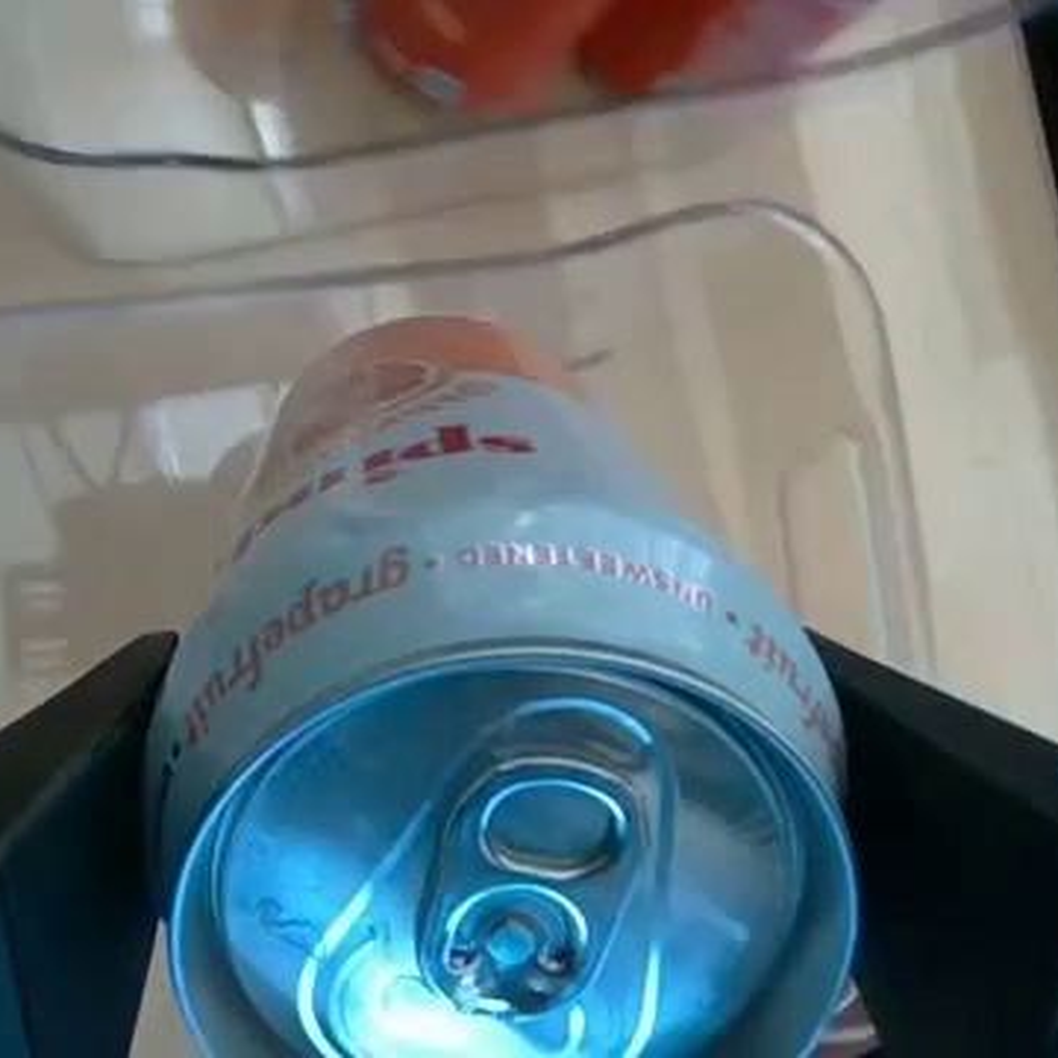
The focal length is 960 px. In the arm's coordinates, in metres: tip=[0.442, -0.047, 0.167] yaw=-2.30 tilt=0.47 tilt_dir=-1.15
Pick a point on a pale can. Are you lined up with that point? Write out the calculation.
Pale can: pixel (504, 853)
Spot straight below the gripper: (488, 692)
Offset right in the image ≈ -0.008 m
Offset up in the image ≈ -0.009 m
Image right, in the arm's axes = (cos(yaw), sin(yaw)) = (cos(-2.30), sin(-2.30)) = (-0.666, -0.746)
Image up, in the arm's axes = (-sin(yaw), cos(yaw)) = (0.746, -0.666)
Move = offset right × image right + offset up × image up = -0.008 × (-0.666, -0.746) + (-0.009) × (0.746, -0.666) = (-0.001, 0.012) m
Goal = tip + move = (0.442, -0.047) + (-0.001, 0.012) = (0.441, -0.035) m
Length of the move = √((-0.001)² + 0.012²) = 0.012 m
Lined up (within 0.02 m)? 0.012 < 0.02, so yes
